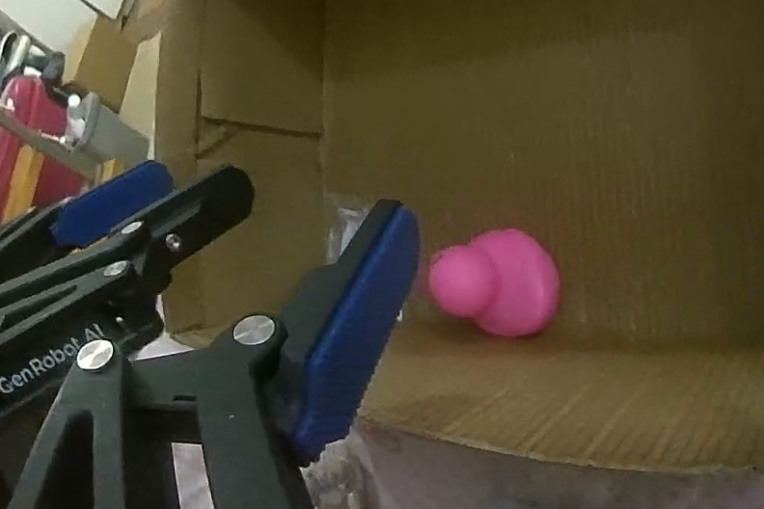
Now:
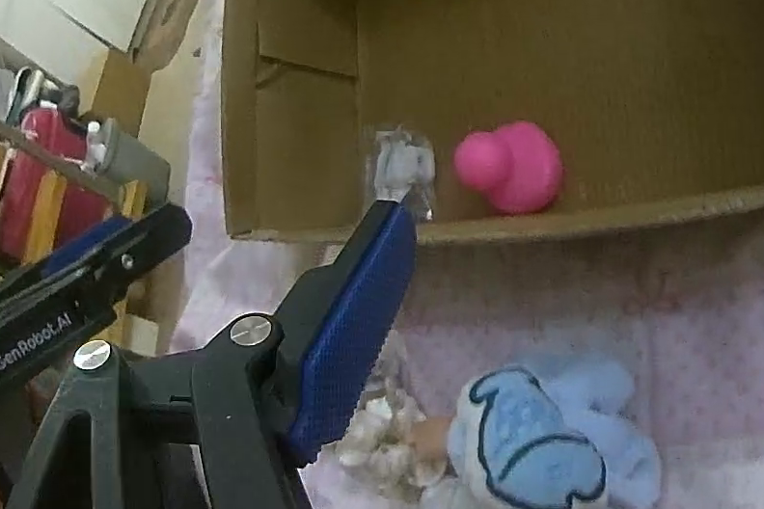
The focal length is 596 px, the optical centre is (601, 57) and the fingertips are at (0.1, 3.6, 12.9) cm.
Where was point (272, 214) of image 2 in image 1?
[218, 304]
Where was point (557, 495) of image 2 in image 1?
out of view
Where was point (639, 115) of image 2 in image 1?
[659, 235]
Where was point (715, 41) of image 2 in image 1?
out of view
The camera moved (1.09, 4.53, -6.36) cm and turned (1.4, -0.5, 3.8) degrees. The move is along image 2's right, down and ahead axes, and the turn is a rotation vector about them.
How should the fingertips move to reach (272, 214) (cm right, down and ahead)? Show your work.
In image 1: (218, 304)
Lens distortion: too large to triangulate
Estimated depth ≈ 27.2 cm
Right of the camera ≈ -17.4 cm
Down from the camera ≈ 8.3 cm
From the fingertips = (right, down, depth) − fingertips = (-17.4, 8.3, 27.2) − (0.1, 3.6, 12.9) = (-17.5, 4.7, 14.3) cm
Would the fingertips close on that exact spot? no
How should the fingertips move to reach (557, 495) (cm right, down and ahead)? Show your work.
In image 1: out of view, so can't triangulate
Estimated depth ≈ 14.1 cm
Right of the camera ≈ -1.3 cm
Down from the camera ≈ 13.0 cm
From the fingertips = (right, down, depth) − fingertips = (-1.3, 13.0, 14.1) − (0.1, 3.6, 12.9) = (-1.4, 9.4, 1.2) cm
Would the fingertips close on that exact spot? no
